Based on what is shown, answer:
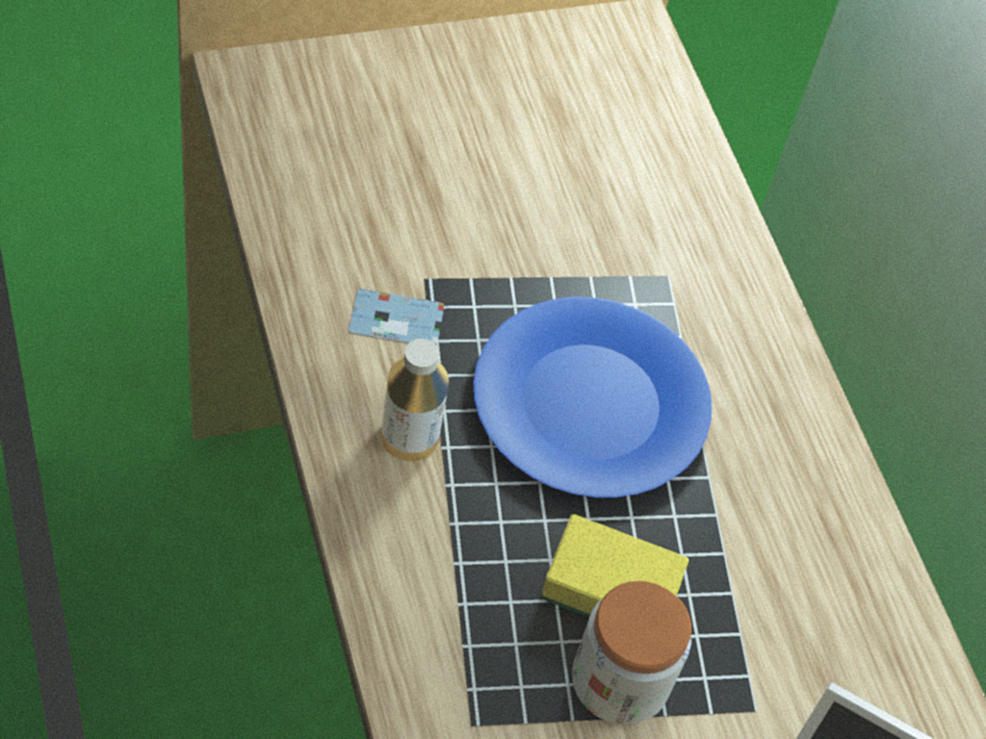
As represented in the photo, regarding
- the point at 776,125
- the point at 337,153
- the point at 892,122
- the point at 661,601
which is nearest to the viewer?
the point at 661,601

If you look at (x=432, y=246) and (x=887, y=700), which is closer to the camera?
(x=887, y=700)

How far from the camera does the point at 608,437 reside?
1693 mm

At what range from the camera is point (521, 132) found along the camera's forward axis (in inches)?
75.13

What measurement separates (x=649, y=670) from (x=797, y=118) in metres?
1.094

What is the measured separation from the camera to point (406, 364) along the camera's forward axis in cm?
156.3

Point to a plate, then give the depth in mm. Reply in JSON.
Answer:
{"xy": [592, 396], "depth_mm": 1718}

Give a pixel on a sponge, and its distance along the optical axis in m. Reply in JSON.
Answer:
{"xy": [605, 565], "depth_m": 1.574}

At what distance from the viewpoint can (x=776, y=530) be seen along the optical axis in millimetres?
1662

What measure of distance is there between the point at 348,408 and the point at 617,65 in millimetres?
549

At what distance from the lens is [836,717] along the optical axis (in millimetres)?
1354

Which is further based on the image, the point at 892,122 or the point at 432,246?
the point at 892,122

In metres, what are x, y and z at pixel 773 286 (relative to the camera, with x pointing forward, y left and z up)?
(1.829, -0.286, 0.085)

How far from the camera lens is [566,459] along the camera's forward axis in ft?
5.480

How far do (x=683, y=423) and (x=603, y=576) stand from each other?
8.08 inches

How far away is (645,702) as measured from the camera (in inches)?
58.81

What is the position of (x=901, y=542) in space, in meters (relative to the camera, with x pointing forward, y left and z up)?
(1.671, -0.380, -0.161)

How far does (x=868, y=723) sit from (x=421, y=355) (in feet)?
1.614

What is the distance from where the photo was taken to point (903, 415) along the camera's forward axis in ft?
7.198
